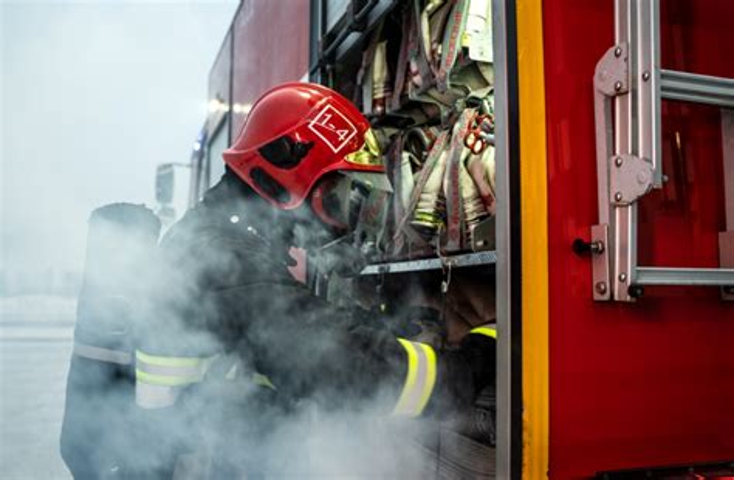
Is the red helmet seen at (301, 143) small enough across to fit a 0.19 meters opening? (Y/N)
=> N
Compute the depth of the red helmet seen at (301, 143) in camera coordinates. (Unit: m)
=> 1.74 meters
